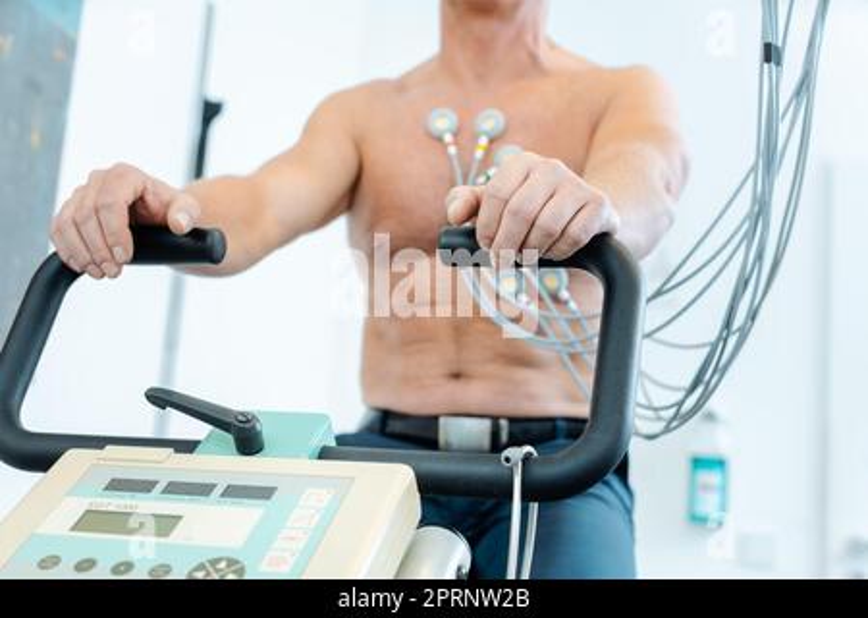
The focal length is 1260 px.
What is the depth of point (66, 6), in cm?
169.1
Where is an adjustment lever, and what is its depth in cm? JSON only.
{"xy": [215, 418], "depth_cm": 88.5}
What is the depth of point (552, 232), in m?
0.900
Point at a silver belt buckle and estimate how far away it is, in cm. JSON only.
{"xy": [471, 433], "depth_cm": 139.2}
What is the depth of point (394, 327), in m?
1.589
